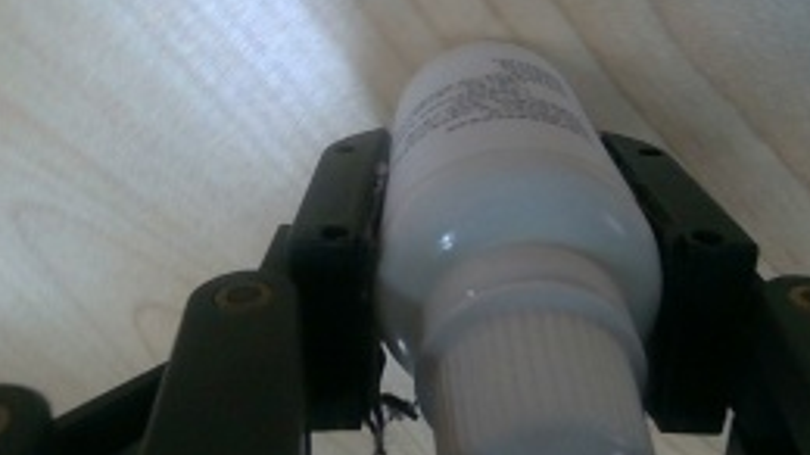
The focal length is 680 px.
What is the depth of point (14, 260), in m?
0.133
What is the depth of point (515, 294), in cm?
6.5
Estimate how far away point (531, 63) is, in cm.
10.8
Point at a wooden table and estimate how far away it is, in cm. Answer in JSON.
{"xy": [45, 20], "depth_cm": 11.3}
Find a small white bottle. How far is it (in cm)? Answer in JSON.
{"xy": [496, 191], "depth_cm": 7.1}
